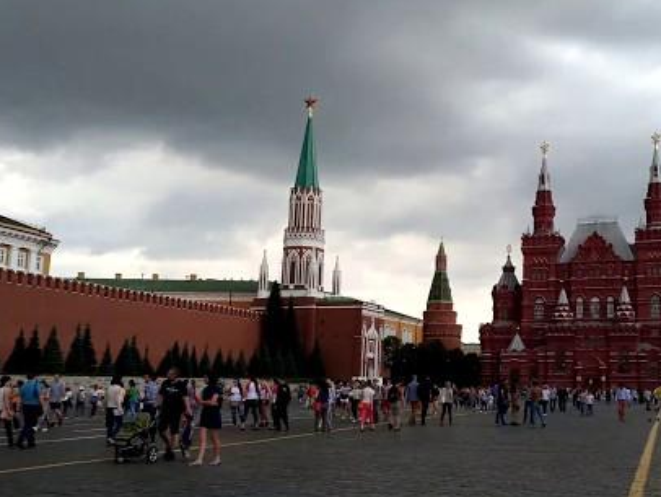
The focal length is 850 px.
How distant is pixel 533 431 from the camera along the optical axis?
23855 mm

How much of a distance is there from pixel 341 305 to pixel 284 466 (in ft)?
219

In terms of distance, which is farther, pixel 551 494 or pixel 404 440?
pixel 404 440

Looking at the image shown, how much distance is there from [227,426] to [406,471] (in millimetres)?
14088

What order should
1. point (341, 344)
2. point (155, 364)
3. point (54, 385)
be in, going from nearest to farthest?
point (54, 385) < point (155, 364) < point (341, 344)

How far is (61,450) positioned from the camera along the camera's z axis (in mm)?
15760

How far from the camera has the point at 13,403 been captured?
1653 centimetres

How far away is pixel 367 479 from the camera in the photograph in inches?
435

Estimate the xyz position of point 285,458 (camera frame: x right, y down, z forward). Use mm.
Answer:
(-731, 3461, 14085)

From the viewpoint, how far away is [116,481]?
10702mm

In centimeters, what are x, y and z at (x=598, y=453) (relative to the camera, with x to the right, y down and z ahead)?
(501, 384, 1553)

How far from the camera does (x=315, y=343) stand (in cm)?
7664

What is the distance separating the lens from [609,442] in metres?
19.0

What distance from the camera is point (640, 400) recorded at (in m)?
62.9

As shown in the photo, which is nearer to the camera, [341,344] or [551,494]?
[551,494]

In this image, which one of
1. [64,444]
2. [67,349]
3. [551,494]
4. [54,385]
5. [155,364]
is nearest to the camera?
[551,494]

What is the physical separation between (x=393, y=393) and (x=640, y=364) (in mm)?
58669

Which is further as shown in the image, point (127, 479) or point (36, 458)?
point (36, 458)

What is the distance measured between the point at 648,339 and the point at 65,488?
245 feet

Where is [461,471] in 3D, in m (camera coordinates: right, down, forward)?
(1.87, 3.19, 12.03)

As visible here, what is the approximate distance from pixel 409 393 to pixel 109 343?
23.9 m

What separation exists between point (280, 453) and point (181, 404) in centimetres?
217

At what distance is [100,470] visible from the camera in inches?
478
